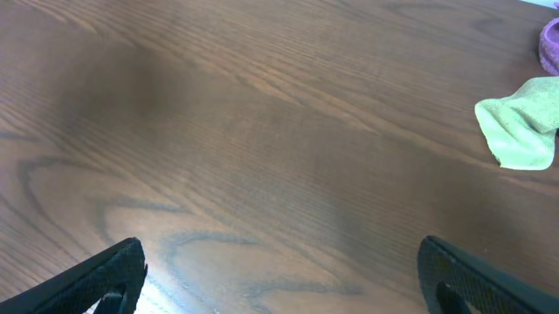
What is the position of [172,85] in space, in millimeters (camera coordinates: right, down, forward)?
(-143, -97, 389)

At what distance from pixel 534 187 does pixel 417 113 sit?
0.488 feet

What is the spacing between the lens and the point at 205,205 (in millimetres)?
312

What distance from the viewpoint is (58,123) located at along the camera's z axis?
362 millimetres

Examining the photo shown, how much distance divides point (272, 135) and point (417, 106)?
0.194 metres

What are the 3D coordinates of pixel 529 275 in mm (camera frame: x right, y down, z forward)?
(249, 118, 277)

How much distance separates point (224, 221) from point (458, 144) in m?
0.292

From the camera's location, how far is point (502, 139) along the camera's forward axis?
336 mm

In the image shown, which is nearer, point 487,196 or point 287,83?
point 487,196

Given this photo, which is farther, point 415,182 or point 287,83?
point 287,83

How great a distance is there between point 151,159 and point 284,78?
20.3cm

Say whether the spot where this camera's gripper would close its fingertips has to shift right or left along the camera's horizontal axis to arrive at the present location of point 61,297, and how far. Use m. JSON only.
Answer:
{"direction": "left", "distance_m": 0.046}

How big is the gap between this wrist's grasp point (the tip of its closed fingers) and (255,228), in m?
0.211

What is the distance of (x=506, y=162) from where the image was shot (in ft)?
1.072

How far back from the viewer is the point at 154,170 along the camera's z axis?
13.05 inches

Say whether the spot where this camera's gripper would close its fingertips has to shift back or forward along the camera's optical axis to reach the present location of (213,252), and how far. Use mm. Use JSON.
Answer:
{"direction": "forward", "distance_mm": 195}

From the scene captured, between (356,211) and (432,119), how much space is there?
0.165m

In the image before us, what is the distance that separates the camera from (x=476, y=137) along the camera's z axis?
348mm

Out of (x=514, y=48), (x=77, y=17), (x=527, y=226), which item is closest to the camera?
(x=527, y=226)

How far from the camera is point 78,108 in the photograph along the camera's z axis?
37.2cm

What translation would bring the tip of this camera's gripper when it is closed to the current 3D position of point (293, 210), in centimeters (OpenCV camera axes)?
(1.9, 2.5, 21.4)

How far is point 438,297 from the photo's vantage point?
0.275 feet

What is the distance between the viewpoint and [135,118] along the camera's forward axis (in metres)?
0.365

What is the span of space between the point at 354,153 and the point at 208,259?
0.201m

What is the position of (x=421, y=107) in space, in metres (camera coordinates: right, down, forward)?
(0.189, -0.063, 0.368)

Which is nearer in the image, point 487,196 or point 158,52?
point 487,196

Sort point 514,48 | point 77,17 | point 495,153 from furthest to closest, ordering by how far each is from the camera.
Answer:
point 77,17 → point 514,48 → point 495,153
